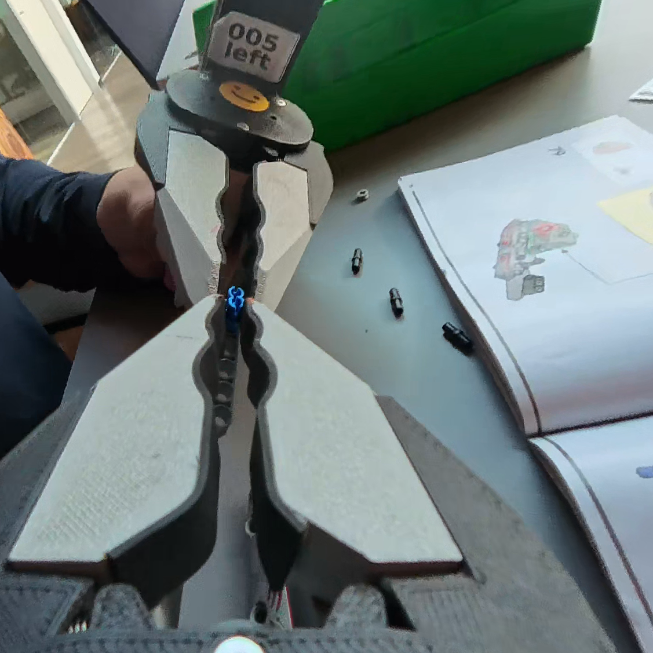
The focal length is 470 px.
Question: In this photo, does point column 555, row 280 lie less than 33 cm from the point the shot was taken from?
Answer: Yes

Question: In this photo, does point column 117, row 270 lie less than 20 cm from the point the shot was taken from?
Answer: No

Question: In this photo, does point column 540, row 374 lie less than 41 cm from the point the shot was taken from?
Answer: Yes

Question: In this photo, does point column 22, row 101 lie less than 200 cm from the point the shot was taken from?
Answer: No

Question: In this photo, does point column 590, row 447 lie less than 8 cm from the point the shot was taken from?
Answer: No

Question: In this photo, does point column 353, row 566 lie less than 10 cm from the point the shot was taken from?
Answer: Yes

